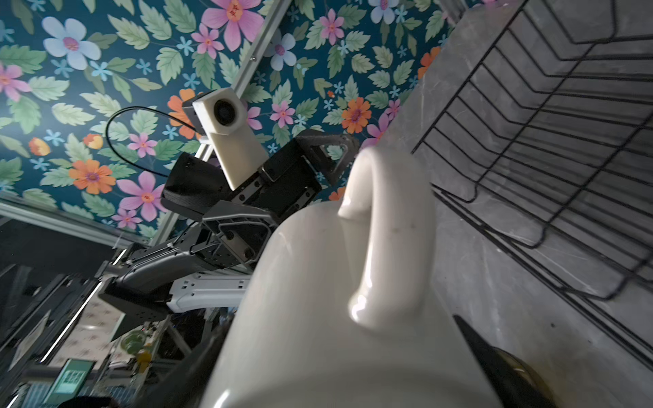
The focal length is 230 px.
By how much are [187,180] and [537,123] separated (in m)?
0.492

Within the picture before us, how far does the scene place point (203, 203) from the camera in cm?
26.9

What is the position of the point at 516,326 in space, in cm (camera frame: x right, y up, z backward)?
(21.0, -14.8, -27.6)

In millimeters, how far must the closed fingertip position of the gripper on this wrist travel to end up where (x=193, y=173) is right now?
252

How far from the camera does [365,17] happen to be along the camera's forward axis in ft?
2.016

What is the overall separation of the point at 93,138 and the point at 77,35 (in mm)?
206

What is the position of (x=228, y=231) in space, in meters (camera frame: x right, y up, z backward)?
(-0.096, -0.027, -0.193)

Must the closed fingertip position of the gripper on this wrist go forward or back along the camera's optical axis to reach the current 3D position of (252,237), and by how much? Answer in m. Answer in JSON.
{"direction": "forward", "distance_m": 0.098}

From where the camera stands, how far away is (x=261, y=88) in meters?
0.616

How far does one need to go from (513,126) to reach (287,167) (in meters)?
0.374

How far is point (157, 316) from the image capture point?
0.409 meters

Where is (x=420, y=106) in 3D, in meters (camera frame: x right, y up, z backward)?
(0.203, 0.219, -0.595)

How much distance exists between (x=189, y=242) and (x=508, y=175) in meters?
0.493

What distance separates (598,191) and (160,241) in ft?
3.094

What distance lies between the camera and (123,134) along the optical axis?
0.571m

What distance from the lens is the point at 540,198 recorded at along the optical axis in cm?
30.9

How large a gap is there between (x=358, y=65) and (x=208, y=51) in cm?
38.6

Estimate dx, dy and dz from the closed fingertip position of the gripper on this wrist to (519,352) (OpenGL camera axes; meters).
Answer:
(0.206, -0.120, -0.171)

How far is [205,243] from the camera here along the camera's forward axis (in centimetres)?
32.8

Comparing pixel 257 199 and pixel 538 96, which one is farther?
pixel 538 96

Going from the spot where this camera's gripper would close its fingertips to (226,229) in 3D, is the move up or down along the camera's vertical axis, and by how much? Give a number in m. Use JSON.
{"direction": "up", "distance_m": 0.024}

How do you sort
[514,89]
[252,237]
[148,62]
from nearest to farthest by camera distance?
[252,237], [514,89], [148,62]

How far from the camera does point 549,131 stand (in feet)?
1.087

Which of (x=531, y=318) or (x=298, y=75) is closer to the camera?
(x=531, y=318)

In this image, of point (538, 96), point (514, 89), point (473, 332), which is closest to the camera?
point (473, 332)

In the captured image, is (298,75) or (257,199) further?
(298,75)

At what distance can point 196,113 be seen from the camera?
19.4cm
